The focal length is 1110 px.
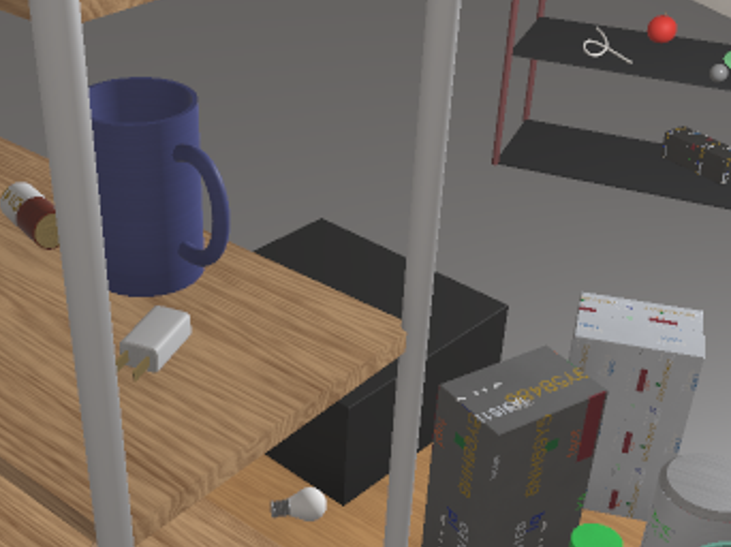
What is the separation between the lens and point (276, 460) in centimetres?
91.0

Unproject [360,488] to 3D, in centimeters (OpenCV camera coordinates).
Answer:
(-0.4, 17.2, 87.9)

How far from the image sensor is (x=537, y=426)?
734mm

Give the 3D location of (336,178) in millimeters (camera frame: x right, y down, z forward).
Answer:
(-73, -238, 2795)

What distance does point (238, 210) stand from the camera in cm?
262.8

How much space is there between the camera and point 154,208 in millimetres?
621

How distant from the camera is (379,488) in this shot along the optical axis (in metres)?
0.892

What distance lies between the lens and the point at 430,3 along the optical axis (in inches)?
21.07

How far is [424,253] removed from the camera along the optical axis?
1.972 ft

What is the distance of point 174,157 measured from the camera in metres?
0.611

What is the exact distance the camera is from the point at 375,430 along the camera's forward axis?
862 millimetres
